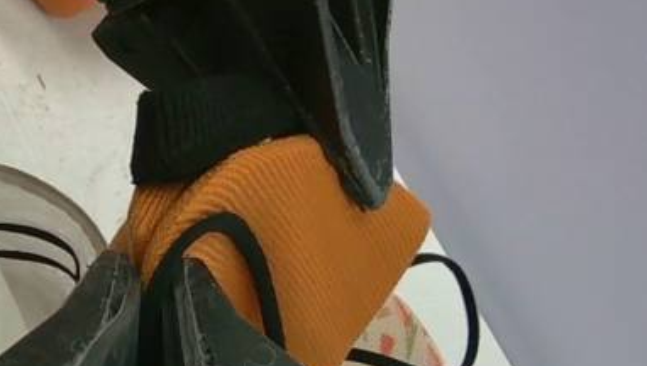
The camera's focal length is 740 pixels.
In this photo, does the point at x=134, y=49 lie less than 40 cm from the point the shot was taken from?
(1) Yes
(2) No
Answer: (1)
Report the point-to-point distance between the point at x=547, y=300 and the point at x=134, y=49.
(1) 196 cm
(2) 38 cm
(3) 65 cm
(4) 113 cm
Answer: (3)
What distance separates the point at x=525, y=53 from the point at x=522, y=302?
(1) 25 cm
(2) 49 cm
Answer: (1)
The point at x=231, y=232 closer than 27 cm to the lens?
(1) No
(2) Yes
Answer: (2)
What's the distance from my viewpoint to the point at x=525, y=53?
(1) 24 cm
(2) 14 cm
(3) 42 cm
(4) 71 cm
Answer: (4)
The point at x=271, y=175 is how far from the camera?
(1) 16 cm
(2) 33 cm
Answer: (1)
